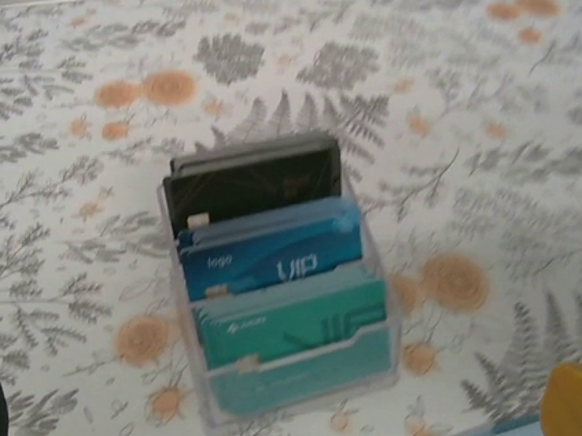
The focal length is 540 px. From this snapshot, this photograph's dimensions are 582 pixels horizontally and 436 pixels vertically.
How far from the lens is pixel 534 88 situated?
17.62 inches

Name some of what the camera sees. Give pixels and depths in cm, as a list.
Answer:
- credit cards (272, 261): 27.6 cm
- card rack (389, 337): 27.9 cm

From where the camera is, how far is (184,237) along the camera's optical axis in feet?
0.882

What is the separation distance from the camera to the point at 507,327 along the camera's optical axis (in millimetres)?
325

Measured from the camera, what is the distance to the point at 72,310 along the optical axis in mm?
306

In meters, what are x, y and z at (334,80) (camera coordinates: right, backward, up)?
(0.034, -0.433, 0.111)

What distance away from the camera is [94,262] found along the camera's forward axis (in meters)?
0.324

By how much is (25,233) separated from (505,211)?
31.5cm

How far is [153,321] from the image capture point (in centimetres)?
30.7

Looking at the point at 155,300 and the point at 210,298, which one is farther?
the point at 155,300

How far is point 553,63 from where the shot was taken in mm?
467

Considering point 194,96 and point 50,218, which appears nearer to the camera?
point 50,218

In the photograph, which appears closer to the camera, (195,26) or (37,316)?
(37,316)

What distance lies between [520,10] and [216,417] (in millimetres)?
455

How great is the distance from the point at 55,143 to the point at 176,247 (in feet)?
0.541

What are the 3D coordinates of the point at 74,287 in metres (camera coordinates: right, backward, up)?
(-0.128, -0.314, -0.041)

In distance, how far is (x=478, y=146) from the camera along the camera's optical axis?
40.5 centimetres

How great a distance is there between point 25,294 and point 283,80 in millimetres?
246
